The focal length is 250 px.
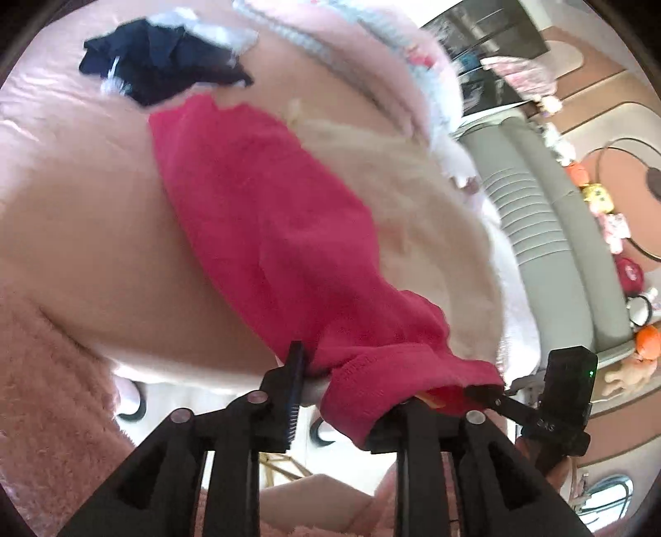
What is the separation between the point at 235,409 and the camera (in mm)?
70

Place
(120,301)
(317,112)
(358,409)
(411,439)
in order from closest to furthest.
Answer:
1. (411,439)
2. (358,409)
3. (120,301)
4. (317,112)

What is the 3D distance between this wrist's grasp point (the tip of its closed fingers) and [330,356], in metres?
0.028

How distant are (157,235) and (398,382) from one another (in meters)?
0.235

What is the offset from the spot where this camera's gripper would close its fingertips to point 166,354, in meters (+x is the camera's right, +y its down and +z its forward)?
(-0.133, 0.025, 0.047)

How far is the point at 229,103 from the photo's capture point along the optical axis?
0.313m

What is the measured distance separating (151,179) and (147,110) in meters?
0.129

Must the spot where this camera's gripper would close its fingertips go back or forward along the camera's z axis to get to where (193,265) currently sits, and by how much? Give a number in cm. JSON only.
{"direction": "forward", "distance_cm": 8.2}

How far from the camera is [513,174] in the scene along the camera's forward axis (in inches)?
38.72

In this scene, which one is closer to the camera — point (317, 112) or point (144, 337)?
point (144, 337)

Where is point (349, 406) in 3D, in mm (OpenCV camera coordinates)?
(8, 43, 81)

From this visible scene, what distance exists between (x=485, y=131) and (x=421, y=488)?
1.786 meters

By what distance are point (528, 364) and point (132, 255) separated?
991 mm

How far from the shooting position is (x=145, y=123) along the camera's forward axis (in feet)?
0.702

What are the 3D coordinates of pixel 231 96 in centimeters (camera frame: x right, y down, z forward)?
(-15.9, -30.9, 31.9)

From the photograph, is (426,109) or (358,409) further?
(426,109)

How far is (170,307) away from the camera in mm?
190

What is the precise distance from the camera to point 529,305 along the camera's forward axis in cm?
80.0

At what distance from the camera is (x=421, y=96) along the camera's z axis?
639mm

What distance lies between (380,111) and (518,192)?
815 mm

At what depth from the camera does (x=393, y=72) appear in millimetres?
579

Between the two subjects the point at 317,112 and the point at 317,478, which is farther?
the point at 317,112

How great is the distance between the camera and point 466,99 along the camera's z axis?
156.0 centimetres

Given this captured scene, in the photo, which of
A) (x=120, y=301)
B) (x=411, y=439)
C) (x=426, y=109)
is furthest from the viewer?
(x=426, y=109)

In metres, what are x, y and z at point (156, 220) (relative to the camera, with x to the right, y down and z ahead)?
(-0.166, -0.061, 0.204)

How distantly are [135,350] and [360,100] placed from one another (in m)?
0.834

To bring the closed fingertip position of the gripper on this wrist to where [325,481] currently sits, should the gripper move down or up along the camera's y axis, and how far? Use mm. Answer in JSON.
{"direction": "down", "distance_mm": 154}
